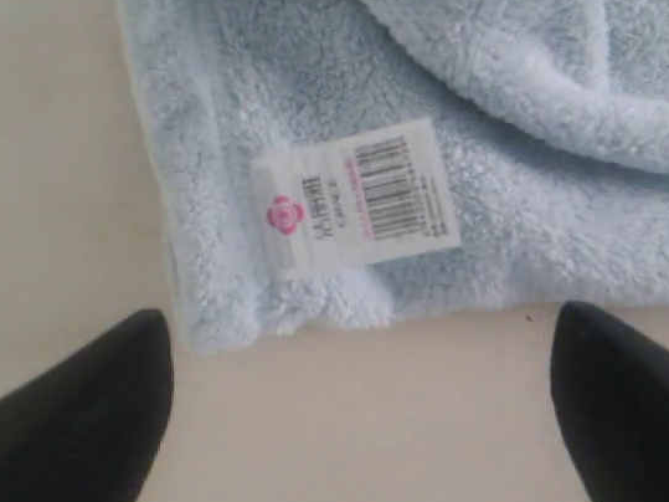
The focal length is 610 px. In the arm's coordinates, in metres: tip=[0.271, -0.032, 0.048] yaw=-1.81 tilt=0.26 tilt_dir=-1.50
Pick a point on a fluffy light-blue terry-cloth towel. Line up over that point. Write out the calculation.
Fluffy light-blue terry-cloth towel: at (585, 77)
Going straight down, the gripper lands at: (325, 282)
Error right in the picture ≈ 0.077 m
Error up in the picture ≈ 0.054 m
Picture right, in the arm's axes = (cos(yaw), sin(yaw)) = (cos(-1.81), sin(-1.81)) = (-0.237, -0.972)
Picture up, in the arm's axes = (-sin(yaw), cos(yaw)) = (0.972, -0.237)
Move = error right · picture right + error up · picture up = 0.077 · (-0.237, -0.972) + 0.054 · (0.972, -0.237) = (0.034, -0.088) m
New position = tip + move = (0.271, -0.032) + (0.034, -0.088) = (0.305, -0.120) m
Distance to move = √(0.034² + (-0.088)²) = 0.094 m
Lined up already (within 0.02 m)? 0.094 ≥ 0.02, so no
